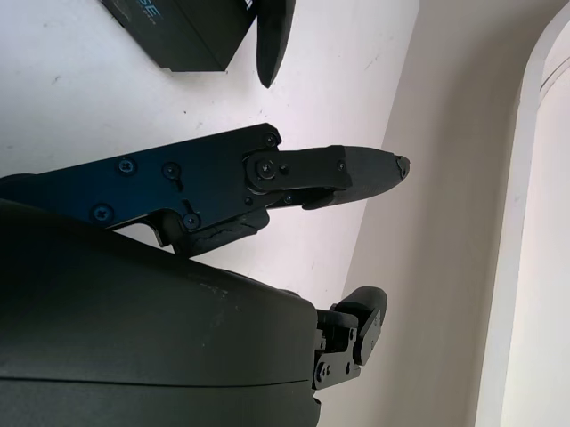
Camera distance of the box?
~0.167 m
Distance of the spot at pixel (498, 205) from the lens?
~0.732 m
Can you tell how far the spot at pixel (385, 79) is from the camera?
~0.640 m
